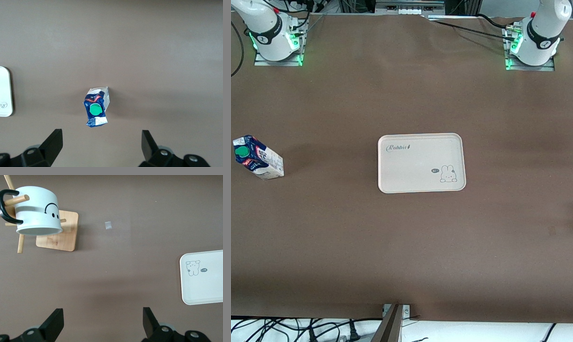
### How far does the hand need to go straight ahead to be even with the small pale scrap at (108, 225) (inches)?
Roughly 15.9 inches ahead of the tips.

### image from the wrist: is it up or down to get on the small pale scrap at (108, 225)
It's up.

